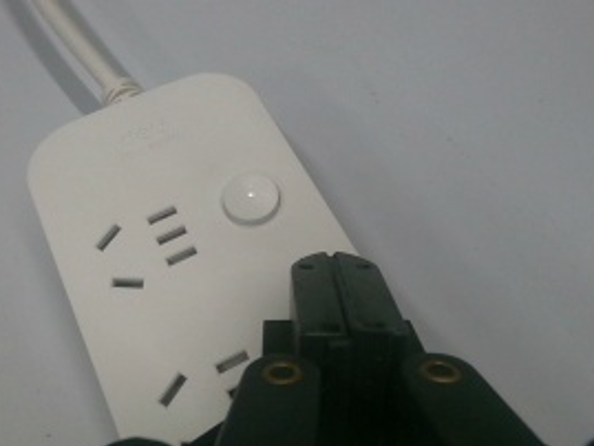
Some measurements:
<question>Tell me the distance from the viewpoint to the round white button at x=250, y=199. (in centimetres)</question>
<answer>about 12.2cm</answer>
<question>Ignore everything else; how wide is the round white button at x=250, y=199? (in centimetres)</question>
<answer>about 1.5cm</answer>
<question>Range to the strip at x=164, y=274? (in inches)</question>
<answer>about 4.6in</answer>
